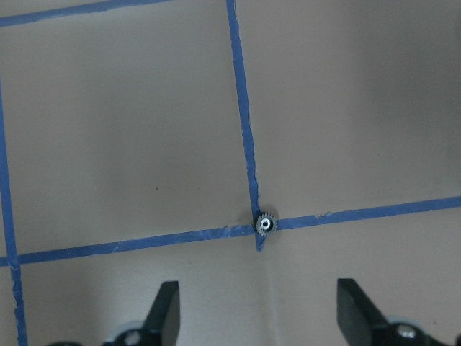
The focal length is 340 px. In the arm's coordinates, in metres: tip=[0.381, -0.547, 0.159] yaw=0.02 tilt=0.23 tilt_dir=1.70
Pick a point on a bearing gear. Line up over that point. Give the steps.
Bearing gear: at (265, 225)
Going straight down, the gripper lands at: (250, 252)
Gap right in the image ≈ 0.014 m
Gap up in the image ≈ 0.025 m
Image right, in the arm's axes = (cos(yaw), sin(yaw)) = (cos(0.02), sin(0.02)) = (1.000, 0.020)
Image up, in the arm's axes = (-sin(yaw), cos(yaw)) = (-0.020, 1.000)
Move = gap right × image right + gap up × image up = 0.014 × (1.000, 0.020) + 0.025 × (-0.020, 1.000) = (0.013, 0.025) m
Goal = tip + move = (0.381, -0.547) + (0.013, 0.025) = (0.394, -0.522) m
Distance to move = √(0.013² + 0.025²) = 0.028 m
Lined up before the move (within 0.02 m)? 0.028 ≥ 0.02, so no
